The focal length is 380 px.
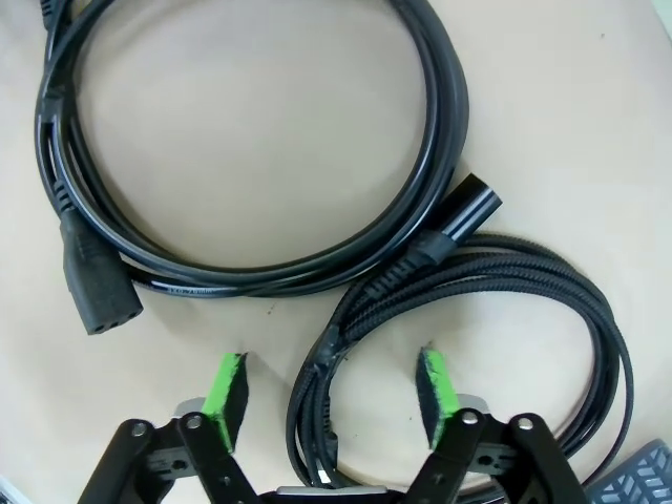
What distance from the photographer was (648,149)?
12.1 cm

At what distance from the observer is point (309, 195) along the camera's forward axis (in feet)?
0.436

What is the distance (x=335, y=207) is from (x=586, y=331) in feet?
0.427

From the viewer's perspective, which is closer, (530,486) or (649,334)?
(530,486)

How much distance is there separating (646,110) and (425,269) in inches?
4.91

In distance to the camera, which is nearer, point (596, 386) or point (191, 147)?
point (191, 147)

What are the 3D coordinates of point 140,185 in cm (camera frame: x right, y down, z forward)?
(-7.6, -2.9, 13.2)

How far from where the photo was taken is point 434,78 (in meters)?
0.111

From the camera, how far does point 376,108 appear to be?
122 mm

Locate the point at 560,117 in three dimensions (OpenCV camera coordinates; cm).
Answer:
(8.6, -5.5, 12.0)

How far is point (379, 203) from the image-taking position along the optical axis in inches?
5.25

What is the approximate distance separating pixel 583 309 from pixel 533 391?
1.93 inches

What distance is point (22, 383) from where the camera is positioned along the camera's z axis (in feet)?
0.565

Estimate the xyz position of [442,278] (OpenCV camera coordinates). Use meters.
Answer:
(0.039, 0.006, 0.133)

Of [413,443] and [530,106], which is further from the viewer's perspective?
[413,443]

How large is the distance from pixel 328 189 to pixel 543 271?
0.088m

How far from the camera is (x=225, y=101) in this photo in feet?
0.400

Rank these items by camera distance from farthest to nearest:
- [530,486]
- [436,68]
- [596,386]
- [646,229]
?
[596,386] > [646,229] > [436,68] > [530,486]

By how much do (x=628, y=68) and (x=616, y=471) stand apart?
25.6 centimetres

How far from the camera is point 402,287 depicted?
13.5cm

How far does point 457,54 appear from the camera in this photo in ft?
0.375

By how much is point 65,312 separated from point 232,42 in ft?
0.477

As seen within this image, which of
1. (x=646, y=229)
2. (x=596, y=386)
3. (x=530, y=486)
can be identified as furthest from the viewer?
(x=596, y=386)
